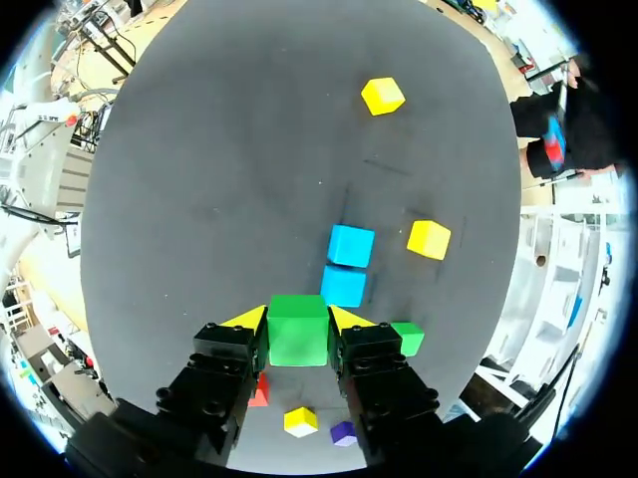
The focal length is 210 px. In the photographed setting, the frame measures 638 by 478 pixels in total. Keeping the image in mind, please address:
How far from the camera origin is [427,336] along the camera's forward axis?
0.212 m

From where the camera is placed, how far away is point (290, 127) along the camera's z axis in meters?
0.185

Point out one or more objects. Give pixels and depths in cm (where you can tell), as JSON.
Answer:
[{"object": "purple cube", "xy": [344, 433]}, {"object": "spare green cube", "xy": [408, 338], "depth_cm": 17.5}]

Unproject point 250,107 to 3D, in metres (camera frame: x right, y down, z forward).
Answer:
(-0.054, -0.125, 0.180)

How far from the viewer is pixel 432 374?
8.62 inches

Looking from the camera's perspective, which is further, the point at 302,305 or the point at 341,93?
the point at 341,93

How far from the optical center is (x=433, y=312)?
21.0 cm

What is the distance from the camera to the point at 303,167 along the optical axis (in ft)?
0.617

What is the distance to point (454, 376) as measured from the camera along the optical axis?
0.741ft

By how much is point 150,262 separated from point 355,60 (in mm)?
329

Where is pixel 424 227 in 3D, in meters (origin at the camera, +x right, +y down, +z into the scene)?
(0.115, -0.004, 0.180)

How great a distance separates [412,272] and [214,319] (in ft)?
0.698

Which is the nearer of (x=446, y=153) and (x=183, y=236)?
(x=183, y=236)

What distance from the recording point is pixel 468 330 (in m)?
0.220

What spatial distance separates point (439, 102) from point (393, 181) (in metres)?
0.152

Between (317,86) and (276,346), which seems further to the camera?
(317,86)

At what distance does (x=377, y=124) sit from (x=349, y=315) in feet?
0.627

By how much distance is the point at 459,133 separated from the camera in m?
0.203
